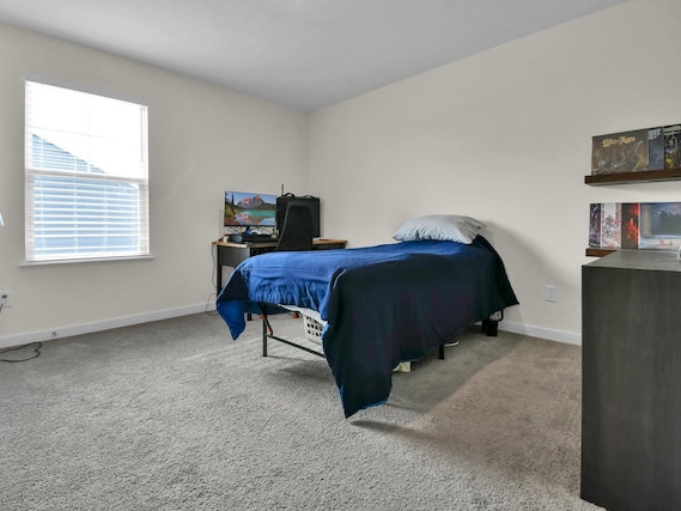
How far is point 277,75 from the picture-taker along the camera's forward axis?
3.74 meters

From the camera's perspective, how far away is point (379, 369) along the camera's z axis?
1727mm

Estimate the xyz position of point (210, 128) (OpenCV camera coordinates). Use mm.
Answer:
(-1424, -1381, 3907)

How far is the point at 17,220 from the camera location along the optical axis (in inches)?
108

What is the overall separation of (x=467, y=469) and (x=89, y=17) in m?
3.65

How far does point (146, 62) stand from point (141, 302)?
7.46ft

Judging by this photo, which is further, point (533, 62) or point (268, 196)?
point (268, 196)

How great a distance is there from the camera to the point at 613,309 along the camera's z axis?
3.85 ft

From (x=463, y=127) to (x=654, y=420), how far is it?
2916 mm

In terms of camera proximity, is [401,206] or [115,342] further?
[401,206]

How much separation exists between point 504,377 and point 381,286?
1.08 meters

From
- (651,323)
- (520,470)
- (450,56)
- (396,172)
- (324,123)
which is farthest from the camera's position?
(324,123)

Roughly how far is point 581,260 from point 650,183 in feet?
2.17

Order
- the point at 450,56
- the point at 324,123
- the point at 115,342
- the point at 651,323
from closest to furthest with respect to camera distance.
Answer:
the point at 651,323, the point at 115,342, the point at 450,56, the point at 324,123

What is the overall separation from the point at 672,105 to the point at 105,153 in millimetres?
4360

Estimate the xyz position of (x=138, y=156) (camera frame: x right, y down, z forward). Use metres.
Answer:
(-1.95, -0.96, 3.42)

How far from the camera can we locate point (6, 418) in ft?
5.43

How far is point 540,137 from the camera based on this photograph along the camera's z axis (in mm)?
3054

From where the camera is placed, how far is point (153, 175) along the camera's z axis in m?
3.49

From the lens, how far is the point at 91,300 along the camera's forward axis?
10.2ft

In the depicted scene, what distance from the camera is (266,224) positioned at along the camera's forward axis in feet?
14.4

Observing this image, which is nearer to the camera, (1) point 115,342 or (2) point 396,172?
(1) point 115,342

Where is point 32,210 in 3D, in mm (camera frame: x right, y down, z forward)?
(-2462, -364, 2807)
